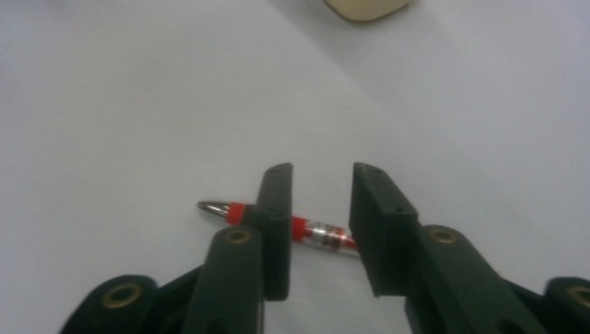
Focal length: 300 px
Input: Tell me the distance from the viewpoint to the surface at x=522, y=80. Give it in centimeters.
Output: Roughly 21.4 centimeters from the viewpoint.
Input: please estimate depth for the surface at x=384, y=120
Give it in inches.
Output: The surface at x=384, y=120 sits about 7.5 inches away.
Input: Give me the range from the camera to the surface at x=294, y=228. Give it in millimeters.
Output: Somewhere near 146 millimeters.
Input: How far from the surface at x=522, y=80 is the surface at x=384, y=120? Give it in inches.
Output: roughly 4.5 inches
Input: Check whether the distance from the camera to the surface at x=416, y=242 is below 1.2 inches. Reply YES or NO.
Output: NO
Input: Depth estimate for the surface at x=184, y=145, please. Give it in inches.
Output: Somewhere near 6.8 inches.
